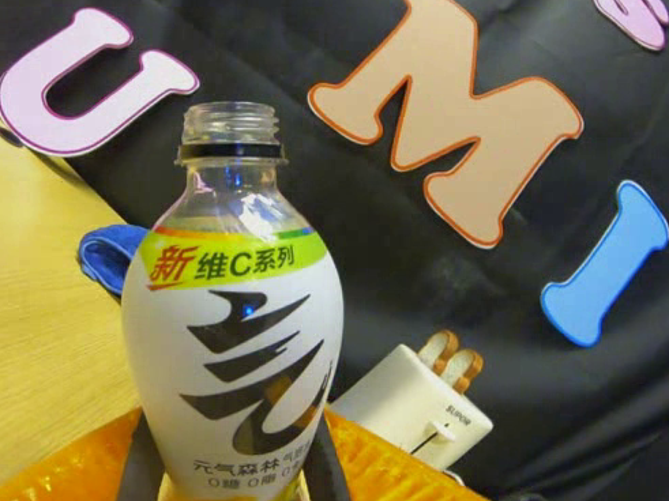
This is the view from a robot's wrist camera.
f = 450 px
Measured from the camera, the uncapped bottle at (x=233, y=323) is 9.0 cm away.
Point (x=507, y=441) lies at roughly 67.3 cm from the camera.
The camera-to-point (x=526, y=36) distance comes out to 65.6 cm.
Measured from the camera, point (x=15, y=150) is 55.4 cm away.
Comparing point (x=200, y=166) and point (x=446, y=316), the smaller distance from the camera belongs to point (x=200, y=166).
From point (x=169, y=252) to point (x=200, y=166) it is 2.6 cm.
